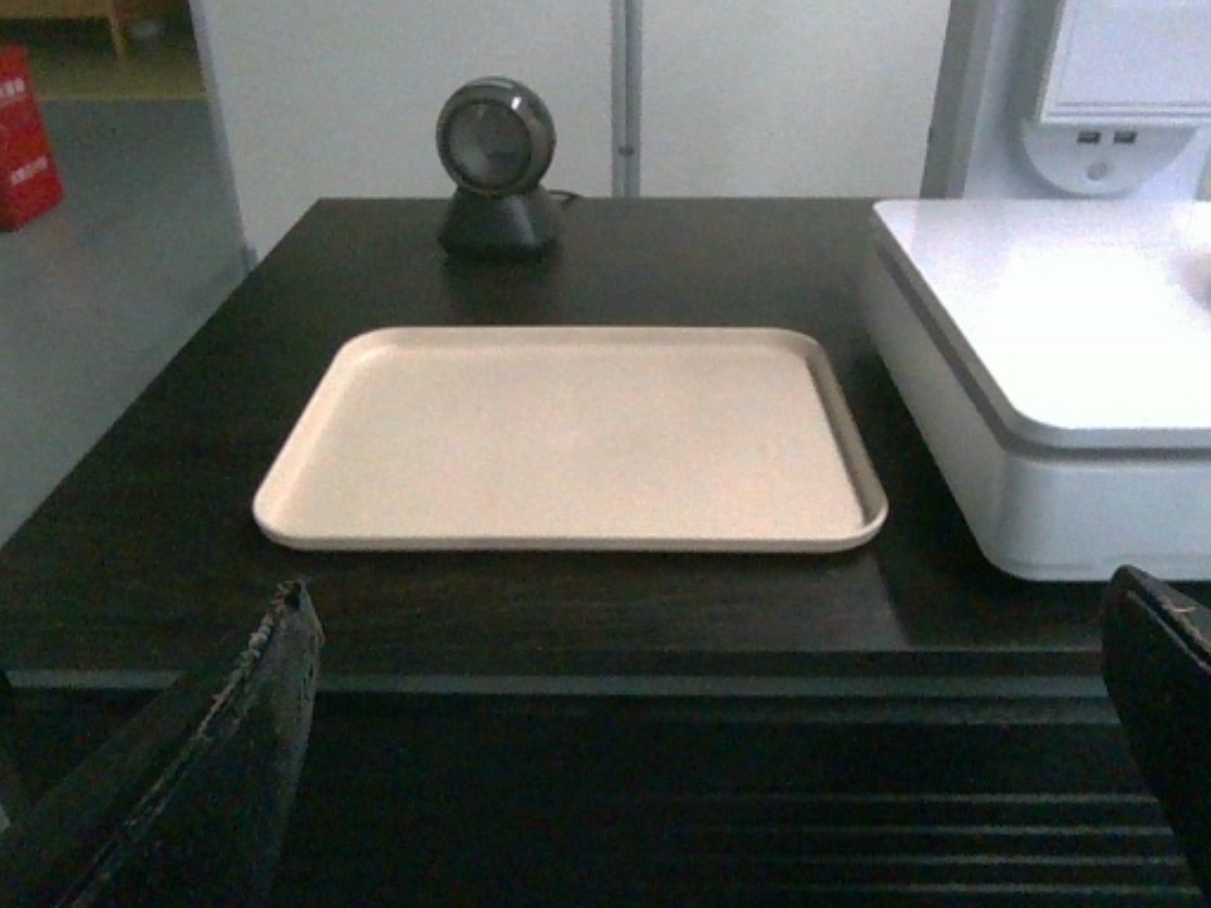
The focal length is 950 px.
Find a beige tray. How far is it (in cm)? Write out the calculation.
Position in the image: (622, 439)
Edges: (290, 437), (859, 440)
Apparent span = √((859 − 290)² + (440 − 437)²) = 569 px
Physical span ≈ 30.3 cm
Depth = focal length × physical span / apparent span = 950 × 30.3 / 569 = 50.6 cm
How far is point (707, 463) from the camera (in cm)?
49.8
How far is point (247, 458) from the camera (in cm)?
50.7
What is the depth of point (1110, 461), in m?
0.371
